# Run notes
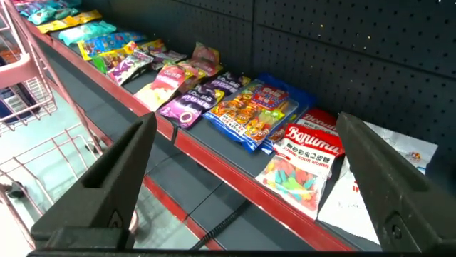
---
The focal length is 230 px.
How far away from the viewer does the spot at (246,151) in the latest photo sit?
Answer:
524 millimeters.
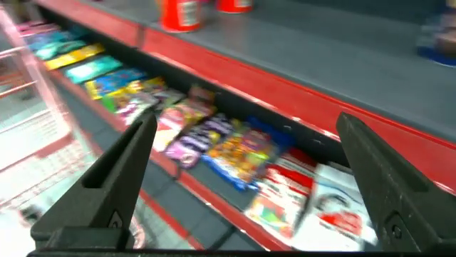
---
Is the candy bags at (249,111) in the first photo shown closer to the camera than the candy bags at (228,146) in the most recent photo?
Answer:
Yep.
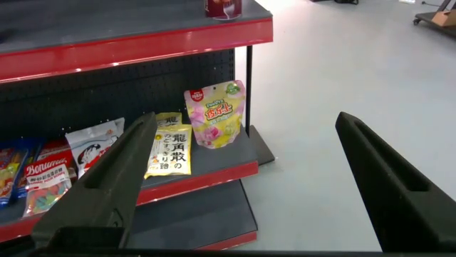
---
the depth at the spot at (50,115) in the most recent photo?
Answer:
751 millimeters.
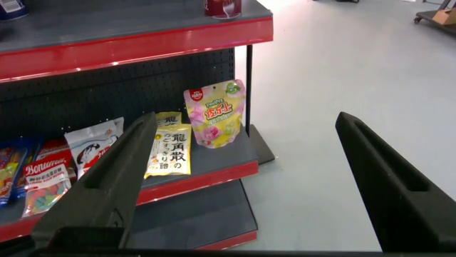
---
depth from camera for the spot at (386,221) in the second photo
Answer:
87 millimeters.
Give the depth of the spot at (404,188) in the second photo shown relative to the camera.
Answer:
79 millimeters.
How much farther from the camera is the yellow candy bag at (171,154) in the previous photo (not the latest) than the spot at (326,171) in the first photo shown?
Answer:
271 millimeters.
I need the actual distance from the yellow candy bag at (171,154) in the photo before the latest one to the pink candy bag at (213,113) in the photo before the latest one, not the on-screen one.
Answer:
180 millimeters.
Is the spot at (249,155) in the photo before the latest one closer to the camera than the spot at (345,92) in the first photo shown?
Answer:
Nope.
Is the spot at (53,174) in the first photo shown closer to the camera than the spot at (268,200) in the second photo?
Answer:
Nope.
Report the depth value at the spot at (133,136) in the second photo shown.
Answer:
104 millimeters.
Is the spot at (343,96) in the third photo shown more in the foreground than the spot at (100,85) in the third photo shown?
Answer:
Nope.
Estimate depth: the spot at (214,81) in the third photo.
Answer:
849 millimeters.
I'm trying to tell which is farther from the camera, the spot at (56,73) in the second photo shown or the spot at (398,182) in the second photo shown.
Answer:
The spot at (56,73) in the second photo shown.
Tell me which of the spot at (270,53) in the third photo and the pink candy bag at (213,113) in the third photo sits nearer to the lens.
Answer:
The pink candy bag at (213,113) in the third photo.
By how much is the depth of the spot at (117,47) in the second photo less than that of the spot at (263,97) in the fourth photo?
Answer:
652 millimeters.
